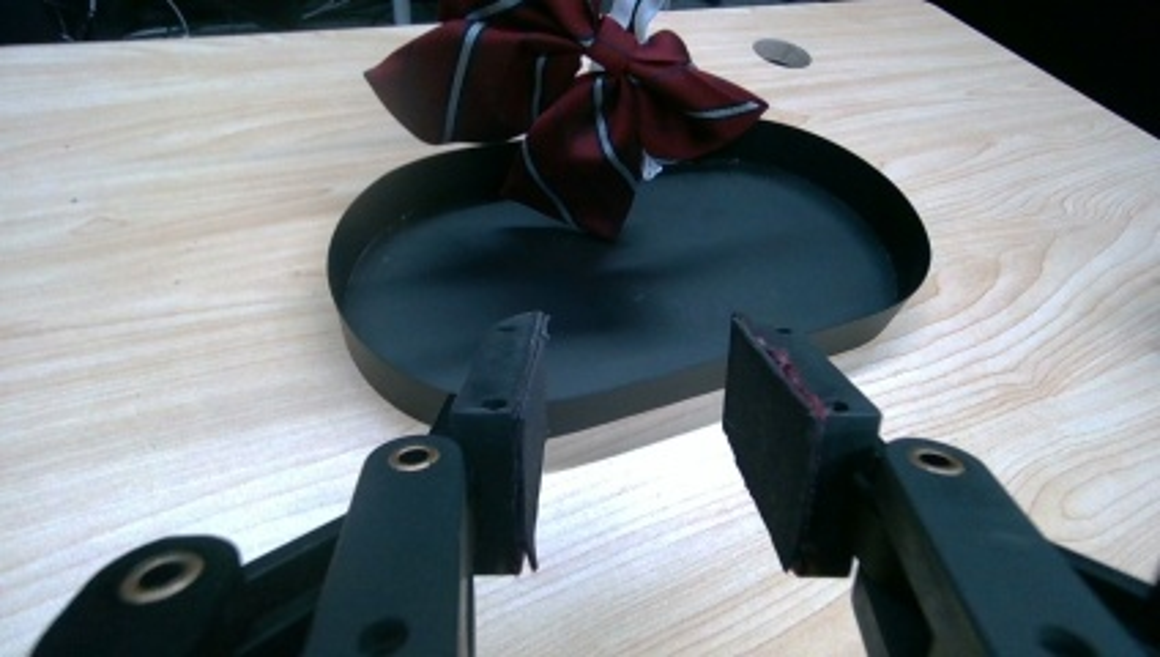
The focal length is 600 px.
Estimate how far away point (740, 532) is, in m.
0.22
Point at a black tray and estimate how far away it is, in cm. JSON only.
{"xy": [411, 280], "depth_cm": 27.6}
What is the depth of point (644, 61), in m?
0.22
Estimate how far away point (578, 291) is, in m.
0.29
